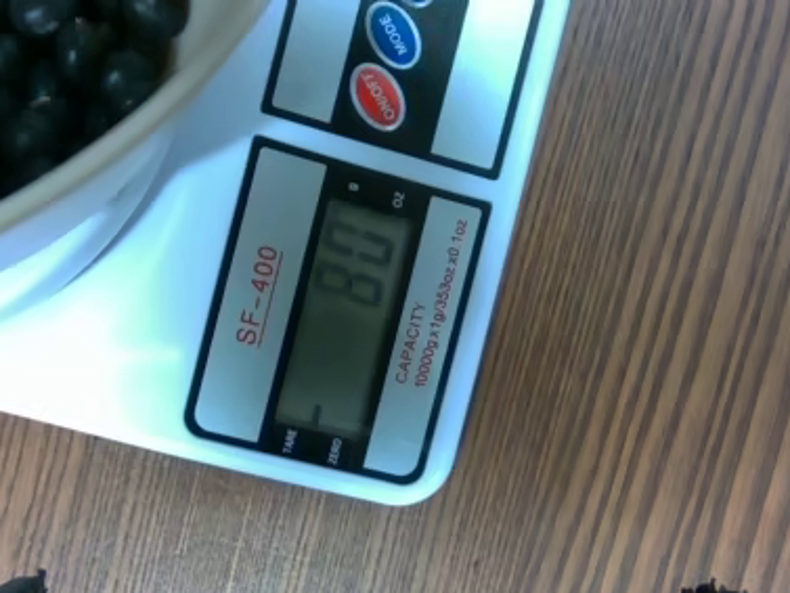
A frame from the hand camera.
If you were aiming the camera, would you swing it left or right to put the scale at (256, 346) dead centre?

Left

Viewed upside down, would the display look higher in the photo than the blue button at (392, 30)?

Yes

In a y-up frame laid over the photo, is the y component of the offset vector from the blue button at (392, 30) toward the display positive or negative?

Negative

